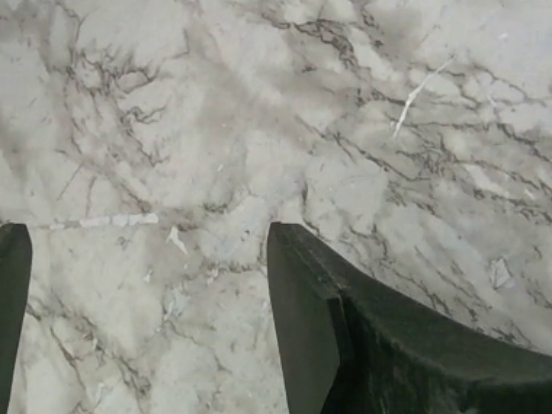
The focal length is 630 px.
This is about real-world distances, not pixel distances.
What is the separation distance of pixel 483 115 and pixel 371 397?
21.0 cm

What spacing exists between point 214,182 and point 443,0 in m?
0.139

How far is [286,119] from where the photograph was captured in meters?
0.315

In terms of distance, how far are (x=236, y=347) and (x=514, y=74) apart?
6.64 inches

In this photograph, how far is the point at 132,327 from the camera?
0.334 metres

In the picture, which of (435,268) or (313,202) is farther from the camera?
(313,202)

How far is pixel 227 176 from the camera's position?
1.070 feet

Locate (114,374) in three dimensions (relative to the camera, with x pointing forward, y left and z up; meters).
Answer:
(0.334, 0.087, -0.089)

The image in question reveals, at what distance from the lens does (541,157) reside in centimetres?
25.4

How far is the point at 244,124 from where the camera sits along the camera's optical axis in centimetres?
32.8

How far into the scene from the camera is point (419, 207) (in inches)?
10.75

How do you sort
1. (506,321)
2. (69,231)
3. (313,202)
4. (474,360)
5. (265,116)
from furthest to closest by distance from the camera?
1. (69,231)
2. (265,116)
3. (313,202)
4. (506,321)
5. (474,360)

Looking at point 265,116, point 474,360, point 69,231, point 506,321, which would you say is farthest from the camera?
point 69,231

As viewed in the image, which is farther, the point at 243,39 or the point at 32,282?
the point at 32,282

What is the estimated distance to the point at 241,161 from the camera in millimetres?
324

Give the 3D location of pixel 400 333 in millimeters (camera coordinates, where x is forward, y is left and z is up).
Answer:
(85, -15, -16)

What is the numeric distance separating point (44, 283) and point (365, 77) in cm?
22.8

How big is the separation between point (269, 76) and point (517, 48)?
0.384 ft

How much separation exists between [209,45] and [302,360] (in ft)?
0.877

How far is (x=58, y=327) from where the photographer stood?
0.362 metres

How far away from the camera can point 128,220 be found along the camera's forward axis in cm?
35.4

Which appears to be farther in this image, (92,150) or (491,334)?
(92,150)

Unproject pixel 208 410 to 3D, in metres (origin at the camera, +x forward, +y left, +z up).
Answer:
(0.300, 0.033, -0.095)
